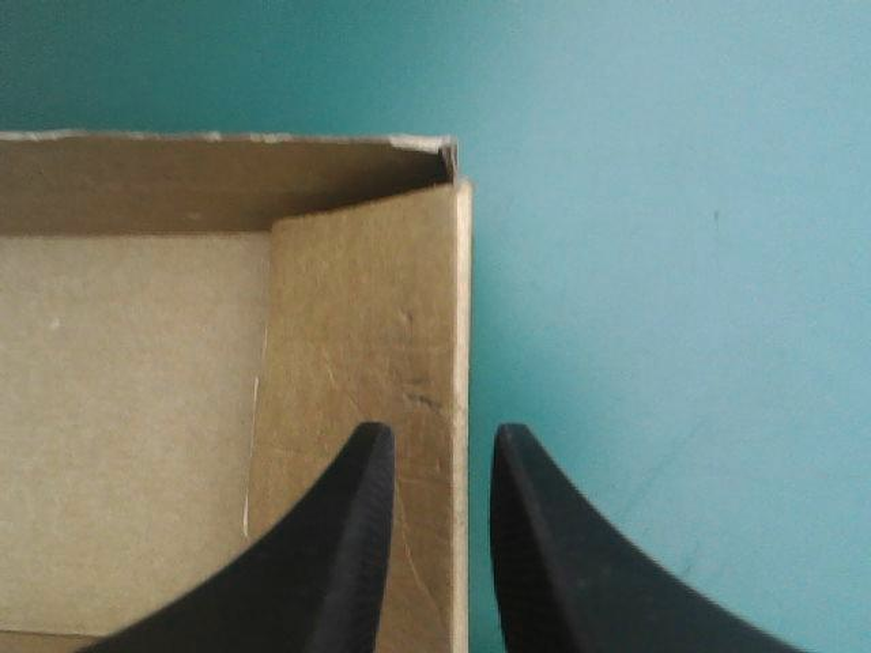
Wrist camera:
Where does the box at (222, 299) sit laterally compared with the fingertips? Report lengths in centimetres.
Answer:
Roughly 9 cm to the left.
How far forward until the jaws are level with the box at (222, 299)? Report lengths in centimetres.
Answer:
About 16 cm, forward only.
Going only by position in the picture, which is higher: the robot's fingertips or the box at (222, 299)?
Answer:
In the picture, the box at (222, 299) appears higher than the robot's fingertips.
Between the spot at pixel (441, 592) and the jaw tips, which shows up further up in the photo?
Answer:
In the photo, the jaw tips appear further up.
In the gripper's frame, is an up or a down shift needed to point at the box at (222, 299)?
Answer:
Move the gripper down.
